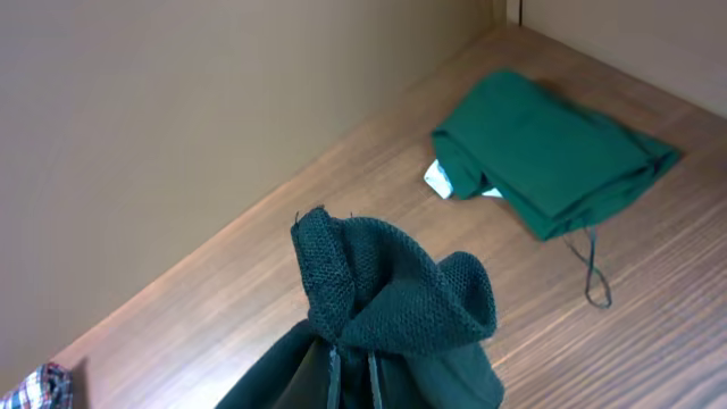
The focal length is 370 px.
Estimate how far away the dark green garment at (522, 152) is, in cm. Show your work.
Actual span ≈ 28.1 cm
Opposite edges: (449, 117), (628, 204)
Apparent span = √((628 − 449)² + (204 − 117)²) = 199 px
Depth = focal length × actual span ÷ apparent span = 370 × 28.1 ÷ 199 = 52.2 cm
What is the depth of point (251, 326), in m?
0.636
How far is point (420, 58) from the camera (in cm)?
73.1
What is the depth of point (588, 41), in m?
0.631
